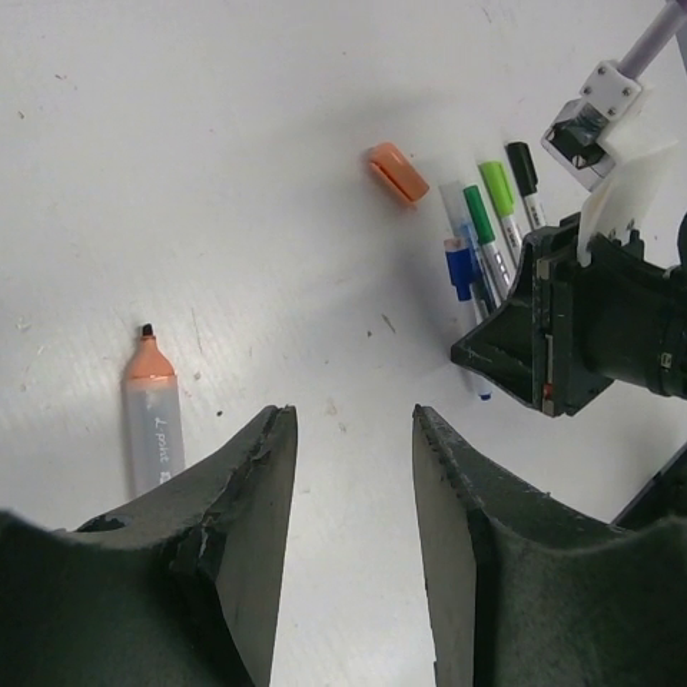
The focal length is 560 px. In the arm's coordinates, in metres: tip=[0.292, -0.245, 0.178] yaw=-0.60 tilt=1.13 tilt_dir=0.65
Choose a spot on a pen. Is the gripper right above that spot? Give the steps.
Pen: at (153, 404)
Going straight down, the gripper lands at: (185, 424)
Gap right in the picture: about -0.018 m
Gap up in the picture: about 0.008 m
Picture right, in the arm's axes = (cos(yaw), sin(yaw)) = (cos(-0.60), sin(-0.60)) = (0.825, -0.565)
Picture up, in the arm's axes = (-sin(yaw), cos(yaw)) = (0.565, 0.825)
Move = gap right * picture right + gap up * picture up = -0.018 * (0.825, -0.565) + 0.008 * (0.565, 0.825) = (-0.010, 0.017) m
Goal = tip + move = (0.292, -0.245) + (-0.010, 0.017) = (0.282, -0.228) m
Length of the move = sqrt((-0.010)^2 + 0.017^2) = 0.01972 m
Lined up (within 0.02 m)? 0.01972 < 0.02, so yes
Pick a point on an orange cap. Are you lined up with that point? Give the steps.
Orange cap: at (388, 163)
Going straight down, the gripper lands at: (185, 424)
Gap right in the picture: about 0.111 m
Gap up in the picture: about 0.161 m
Picture right, in the arm's axes = (cos(yaw), sin(yaw)) = (cos(-0.60), sin(-0.60)) = (0.825, -0.565)
Picture up, in the arm's axes = (-sin(yaw), cos(yaw)) = (0.565, 0.825)
Move = gap right * picture right + gap up * picture up = 0.111 * (0.825, -0.565) + 0.161 * (0.565, 0.825) = (0.183, 0.070) m
Goal = tip + move = (0.292, -0.245) + (0.183, 0.070) = (0.475, -0.175) m
Length of the move = sqrt(0.183^2 + 0.070^2) = 0.196 m
Lined up (within 0.02 m)? 0.196 >= 0.02, so no
